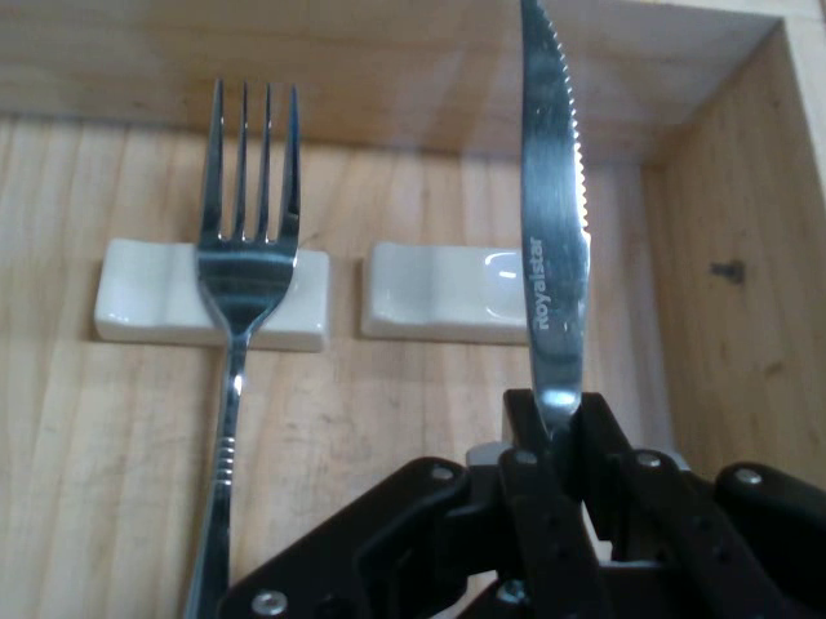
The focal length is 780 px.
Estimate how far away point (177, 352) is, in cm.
26.8
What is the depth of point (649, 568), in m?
0.111
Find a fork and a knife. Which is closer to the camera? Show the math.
Fork: pixel (247, 271), depth ≈ 25.7 cm
Knife: pixel (556, 246), depth ≈ 17.7 cm
Comparison: 17.7 < 25.7
Closer: knife
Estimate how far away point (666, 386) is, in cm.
28.8
